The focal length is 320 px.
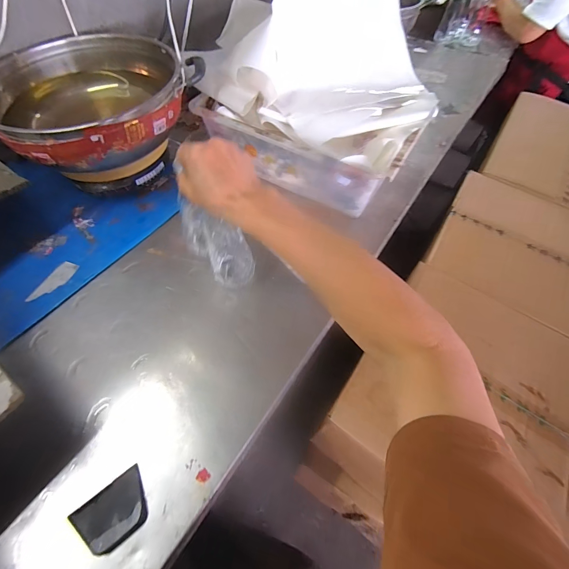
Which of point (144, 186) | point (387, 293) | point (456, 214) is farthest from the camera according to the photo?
point (456, 214)

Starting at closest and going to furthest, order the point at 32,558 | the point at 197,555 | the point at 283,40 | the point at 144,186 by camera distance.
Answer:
the point at 32,558 < the point at 197,555 < the point at 283,40 < the point at 144,186

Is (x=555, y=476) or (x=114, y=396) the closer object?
(x=114, y=396)

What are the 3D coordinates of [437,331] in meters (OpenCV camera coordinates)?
(0.118, 0.034, 0.258)

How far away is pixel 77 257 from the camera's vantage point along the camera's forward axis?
0.548 metres

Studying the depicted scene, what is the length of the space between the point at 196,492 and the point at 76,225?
498 mm

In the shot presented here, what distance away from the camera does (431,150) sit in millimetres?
762

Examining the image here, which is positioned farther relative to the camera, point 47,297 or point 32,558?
point 47,297

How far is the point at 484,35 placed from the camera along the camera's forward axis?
3.735 ft

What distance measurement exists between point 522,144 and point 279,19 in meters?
0.792

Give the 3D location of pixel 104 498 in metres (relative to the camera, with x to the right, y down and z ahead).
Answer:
(-0.207, 0.240, 0.379)

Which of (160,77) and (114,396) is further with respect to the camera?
(160,77)

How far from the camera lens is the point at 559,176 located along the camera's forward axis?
841mm

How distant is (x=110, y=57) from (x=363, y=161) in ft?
1.748

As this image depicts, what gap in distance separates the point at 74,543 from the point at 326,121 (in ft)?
2.275

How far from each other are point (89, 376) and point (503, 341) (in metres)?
0.678

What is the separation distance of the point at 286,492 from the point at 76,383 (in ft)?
2.230

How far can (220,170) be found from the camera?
12.29 inches

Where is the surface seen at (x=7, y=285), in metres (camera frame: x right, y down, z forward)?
(-0.456, -0.002, 0.507)

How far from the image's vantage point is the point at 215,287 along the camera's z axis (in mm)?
523

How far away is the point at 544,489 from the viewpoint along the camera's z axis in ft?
1.564

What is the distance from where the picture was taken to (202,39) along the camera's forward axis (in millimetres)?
792

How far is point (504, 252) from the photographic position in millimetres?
722
